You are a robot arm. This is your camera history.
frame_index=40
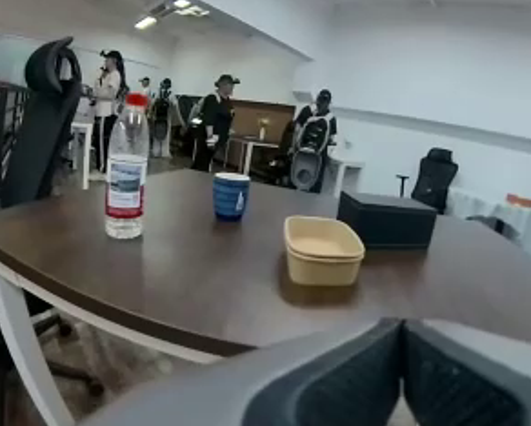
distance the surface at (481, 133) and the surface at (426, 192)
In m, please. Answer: 0.98 m
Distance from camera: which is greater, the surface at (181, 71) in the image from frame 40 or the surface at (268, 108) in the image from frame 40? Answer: The surface at (181, 71) in the image from frame 40
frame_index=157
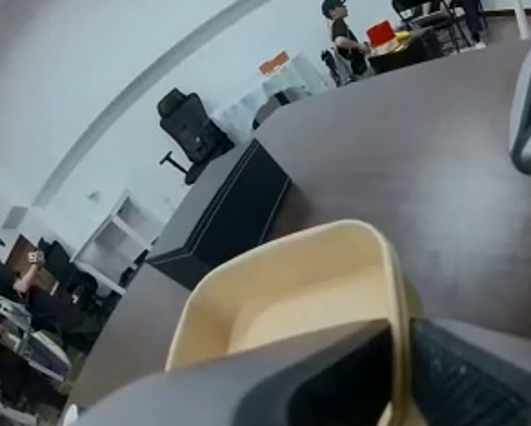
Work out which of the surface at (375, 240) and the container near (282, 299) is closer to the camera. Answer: The surface at (375, 240)
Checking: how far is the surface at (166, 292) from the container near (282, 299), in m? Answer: 0.41 m
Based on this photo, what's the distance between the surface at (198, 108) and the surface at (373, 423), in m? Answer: 3.07 m
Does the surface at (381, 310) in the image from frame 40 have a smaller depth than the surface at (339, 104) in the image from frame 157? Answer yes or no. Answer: Yes
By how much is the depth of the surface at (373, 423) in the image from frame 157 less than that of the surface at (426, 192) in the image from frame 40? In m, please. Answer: 2.66 m
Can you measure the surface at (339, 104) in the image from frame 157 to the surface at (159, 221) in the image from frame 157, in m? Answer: 3.26 m
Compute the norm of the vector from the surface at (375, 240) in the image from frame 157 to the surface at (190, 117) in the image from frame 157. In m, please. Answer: 3.01 m
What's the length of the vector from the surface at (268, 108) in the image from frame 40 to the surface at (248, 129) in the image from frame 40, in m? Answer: 0.49 m
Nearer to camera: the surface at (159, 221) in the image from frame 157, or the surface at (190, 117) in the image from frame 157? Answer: The surface at (190, 117) in the image from frame 157
